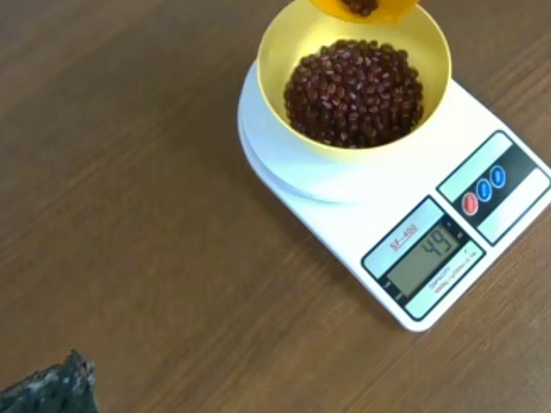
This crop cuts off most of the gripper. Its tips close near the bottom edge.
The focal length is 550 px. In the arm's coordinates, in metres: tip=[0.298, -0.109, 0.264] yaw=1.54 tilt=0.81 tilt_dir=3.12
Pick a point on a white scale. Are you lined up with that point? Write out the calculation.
White scale: at (417, 215)
Going straight down, the gripper lands at: (361, 407)
Gap right in the image ≈ 0.038 m
Gap up in the image ≈ 0.122 m
Image right, in the arm's axes = (cos(yaw), sin(yaw)) = (cos(1.54), sin(1.54)) = (0.031, 1.000)
Image up, in the arm's axes = (-sin(yaw), cos(yaw)) = (-1.000, 0.031)
Move = gap right × image right + gap up × image up = 0.038 × (0.031, 1.000) + 0.122 × (-1.000, 0.031) = (-0.121, 0.042) m
New position = tip + move = (0.298, -0.109) + (-0.121, 0.042) = (0.177, -0.067) m
Length of the move = √((-0.121)² + 0.042²) = 0.128 m
Lined up (within 0.02 m)? 0.128 ≥ 0.02, so no
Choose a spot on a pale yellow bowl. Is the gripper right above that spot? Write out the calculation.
Pale yellow bowl: at (306, 29)
Going straight down, the gripper lands at: (361, 407)
Gap right in the image ≈ -0.037 m
Gap up in the image ≈ 0.241 m
Image right, in the arm's axes = (cos(yaw), sin(yaw)) = (cos(1.54), sin(1.54)) = (0.031, 1.000)
Image up, in the arm's axes = (-sin(yaw), cos(yaw)) = (-1.000, 0.031)
Move = gap right × image right + gap up × image up = -0.037 × (0.031, 1.000) + 0.241 × (-1.000, 0.031) = (-0.242, -0.030) m
New position = tip + move = (0.298, -0.109) + (-0.242, -0.030) = (0.056, -0.139) m
Length of the move = √((-0.242)² + (-0.030)²) = 0.244 m
Lined up (within 0.02 m)? 0.244 ≥ 0.02, so no
